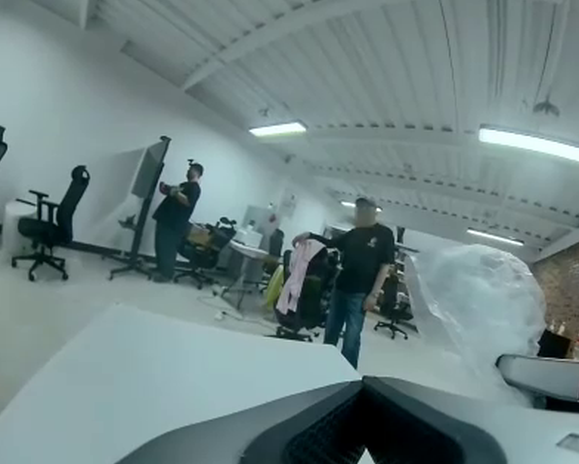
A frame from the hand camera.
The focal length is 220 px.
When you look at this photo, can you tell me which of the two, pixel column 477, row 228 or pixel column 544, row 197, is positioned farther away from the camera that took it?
pixel column 477, row 228
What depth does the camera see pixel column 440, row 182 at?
9.8ft
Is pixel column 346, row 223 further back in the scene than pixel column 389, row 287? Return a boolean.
true
